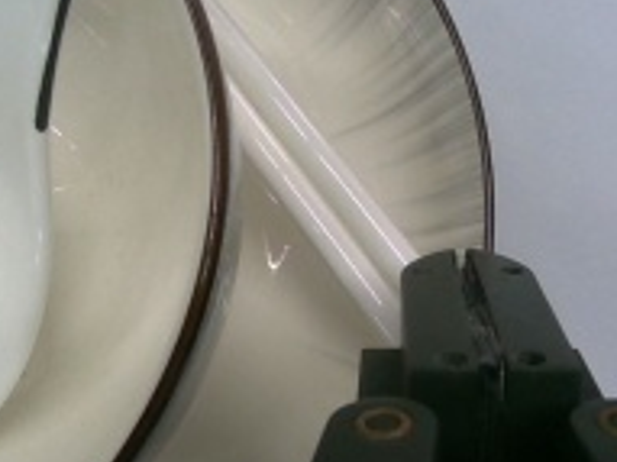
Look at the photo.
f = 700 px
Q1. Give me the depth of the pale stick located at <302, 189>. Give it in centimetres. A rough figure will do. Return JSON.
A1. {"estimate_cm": 14}

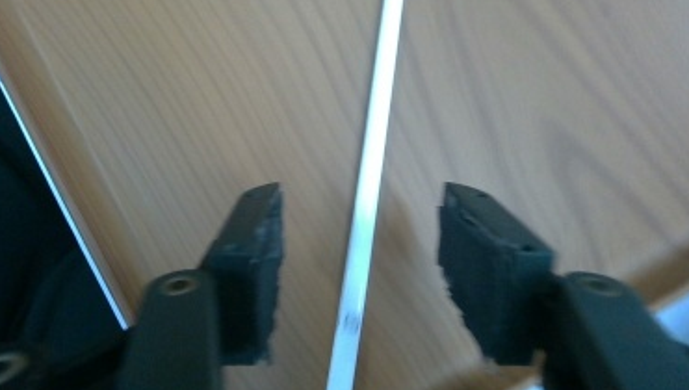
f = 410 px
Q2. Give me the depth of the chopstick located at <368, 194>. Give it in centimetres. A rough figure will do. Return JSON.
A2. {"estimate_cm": 13}

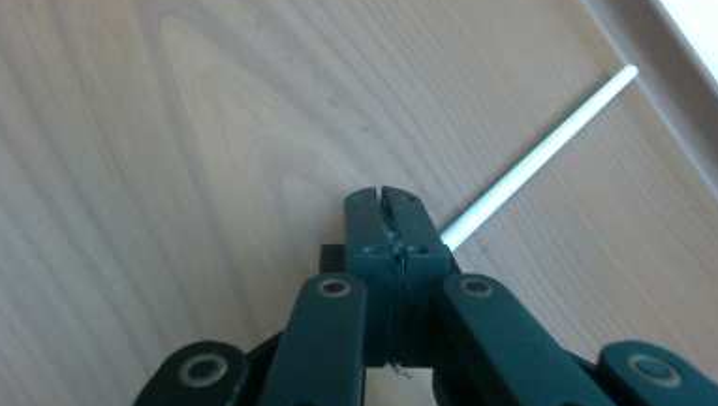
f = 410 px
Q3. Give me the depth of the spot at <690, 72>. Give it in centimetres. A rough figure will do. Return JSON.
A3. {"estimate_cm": 13}

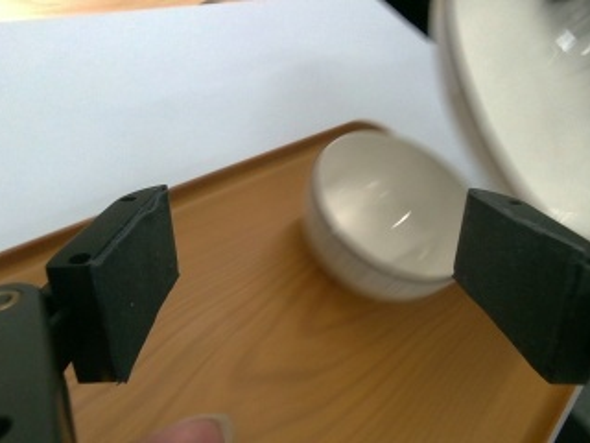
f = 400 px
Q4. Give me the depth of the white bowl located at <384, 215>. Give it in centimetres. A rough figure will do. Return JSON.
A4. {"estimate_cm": 29}

